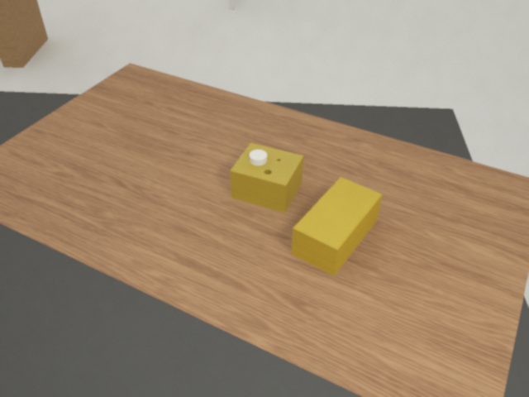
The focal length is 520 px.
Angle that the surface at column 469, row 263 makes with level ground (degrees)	0°
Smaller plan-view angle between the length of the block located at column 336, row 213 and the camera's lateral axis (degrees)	55°
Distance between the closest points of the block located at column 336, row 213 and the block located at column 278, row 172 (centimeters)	4.2 cm
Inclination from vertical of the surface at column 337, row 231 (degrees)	90°
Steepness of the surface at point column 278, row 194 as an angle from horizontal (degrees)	90°
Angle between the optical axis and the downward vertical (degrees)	48°
